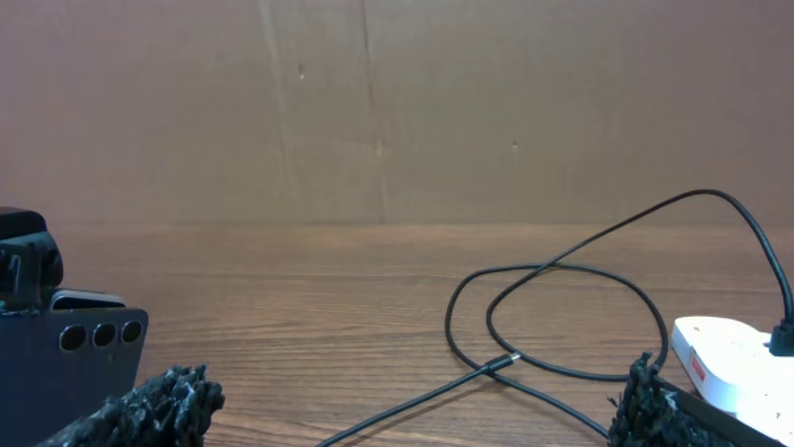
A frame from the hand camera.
how far forward must the claw go to be level with the connector at (786,334)
Answer: Approx. 5.6 inches.
What is the lateral distance, with direction, from the gripper tips to the connector at (786,334)?
Answer: I'd say 9.0 inches to the right.
